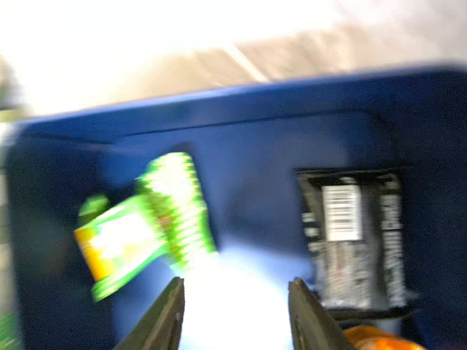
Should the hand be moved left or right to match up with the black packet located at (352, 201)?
Should be right.
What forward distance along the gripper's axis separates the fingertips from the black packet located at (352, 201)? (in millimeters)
The black packet located at (352, 201): 25 mm.
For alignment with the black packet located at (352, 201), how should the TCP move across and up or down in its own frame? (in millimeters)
The gripper should go 63 mm right and 30 mm up.
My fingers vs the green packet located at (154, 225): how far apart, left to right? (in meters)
Something like 0.046 m left.
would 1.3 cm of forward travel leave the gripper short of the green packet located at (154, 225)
yes
